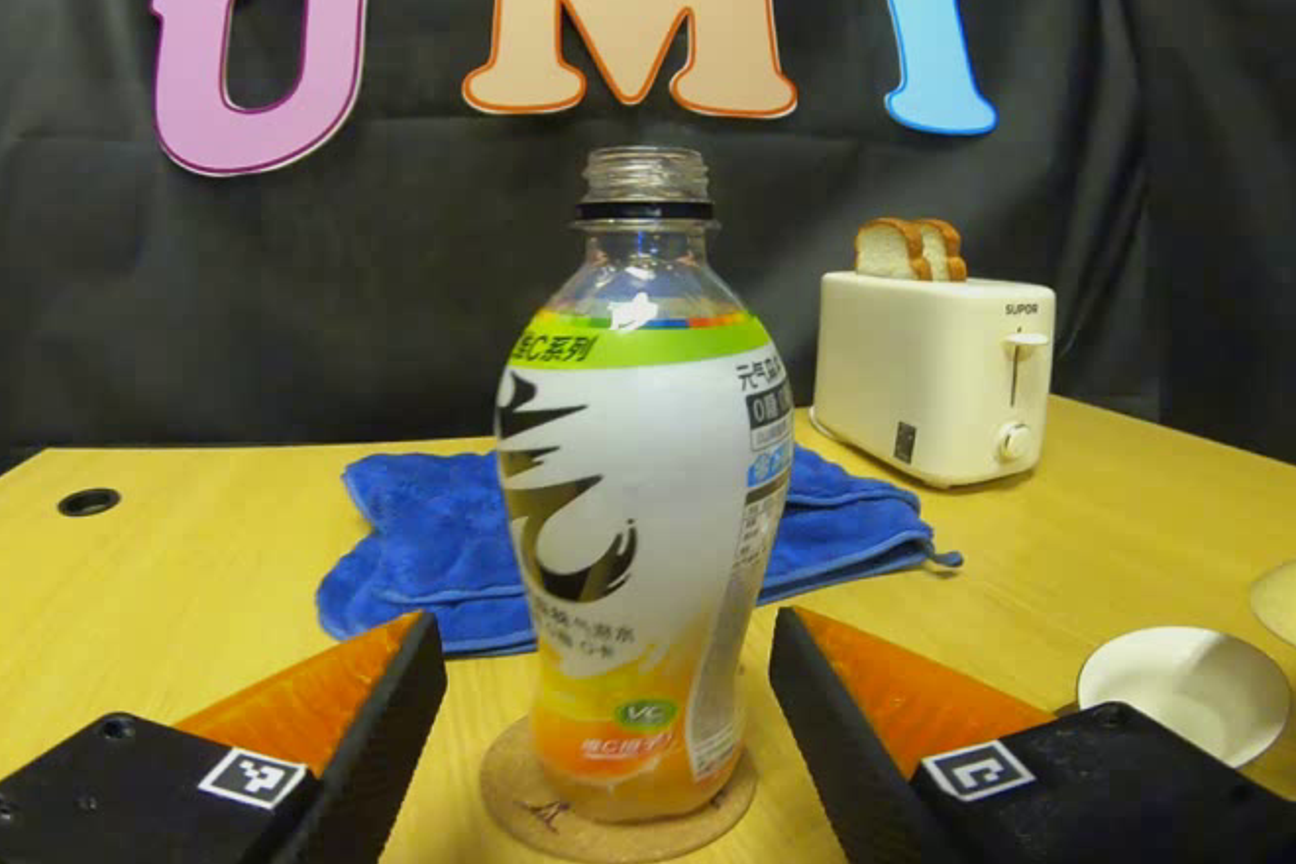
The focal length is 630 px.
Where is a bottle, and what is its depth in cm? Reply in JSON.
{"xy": [637, 505], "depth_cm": 10.0}
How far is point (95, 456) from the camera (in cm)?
45.5
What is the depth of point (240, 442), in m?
0.570
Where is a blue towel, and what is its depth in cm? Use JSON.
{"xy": [421, 550], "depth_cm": 28.8}
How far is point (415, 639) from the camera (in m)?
0.126
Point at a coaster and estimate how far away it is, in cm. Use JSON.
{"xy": [617, 810], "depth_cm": 12.8}
